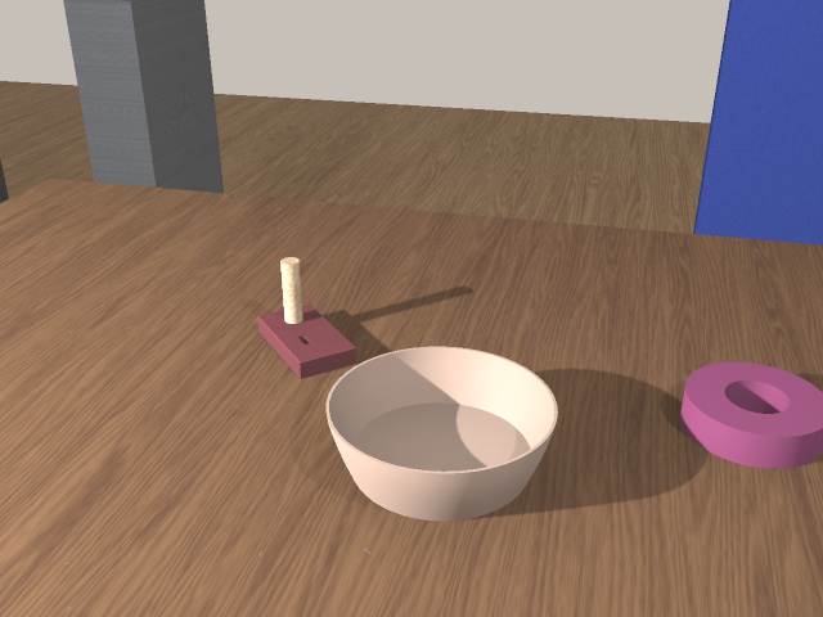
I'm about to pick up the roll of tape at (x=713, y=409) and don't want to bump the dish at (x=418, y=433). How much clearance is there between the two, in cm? 7.8 centimetres
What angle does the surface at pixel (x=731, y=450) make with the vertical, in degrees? 0 degrees
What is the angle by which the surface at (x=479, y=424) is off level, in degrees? 0 degrees
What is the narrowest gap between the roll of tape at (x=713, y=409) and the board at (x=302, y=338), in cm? 18.5 centimetres
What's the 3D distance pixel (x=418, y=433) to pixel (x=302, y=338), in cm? 11.7 centimetres
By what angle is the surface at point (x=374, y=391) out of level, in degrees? 72 degrees
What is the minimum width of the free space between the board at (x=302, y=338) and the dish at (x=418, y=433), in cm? 5.6 centimetres
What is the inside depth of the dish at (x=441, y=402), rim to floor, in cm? 2.9 centimetres
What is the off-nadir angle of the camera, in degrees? 63 degrees
